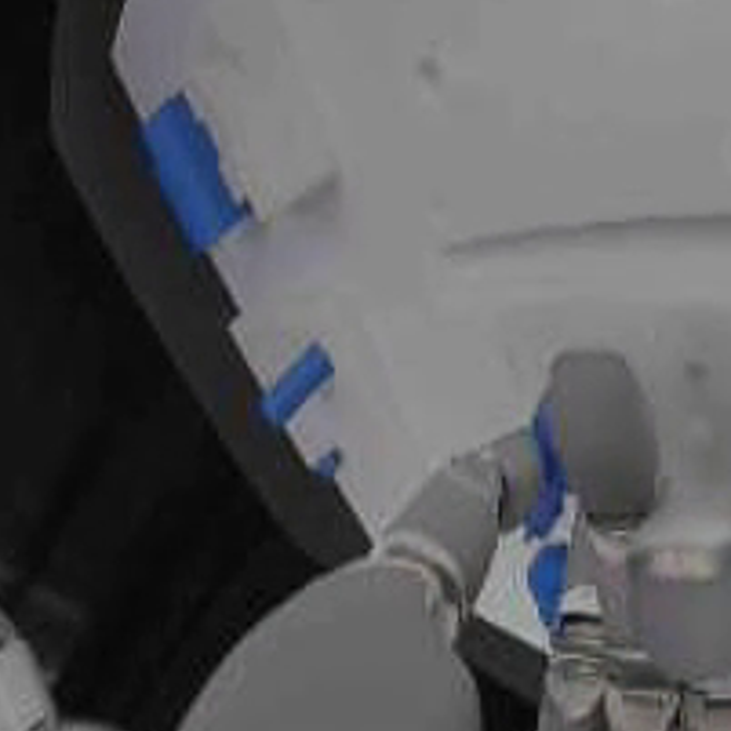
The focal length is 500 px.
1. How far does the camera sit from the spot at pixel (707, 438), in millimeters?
Around 109 millimetres.
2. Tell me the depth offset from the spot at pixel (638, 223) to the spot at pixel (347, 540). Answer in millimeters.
Around 413 millimetres.
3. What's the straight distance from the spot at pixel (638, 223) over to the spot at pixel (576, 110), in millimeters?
Around 27 millimetres.
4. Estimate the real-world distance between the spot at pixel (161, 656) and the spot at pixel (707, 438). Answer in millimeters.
Around 1278 millimetres.
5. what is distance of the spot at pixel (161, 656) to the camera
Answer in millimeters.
Around 1100 millimetres.
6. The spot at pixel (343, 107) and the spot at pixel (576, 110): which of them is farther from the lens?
The spot at pixel (343, 107).
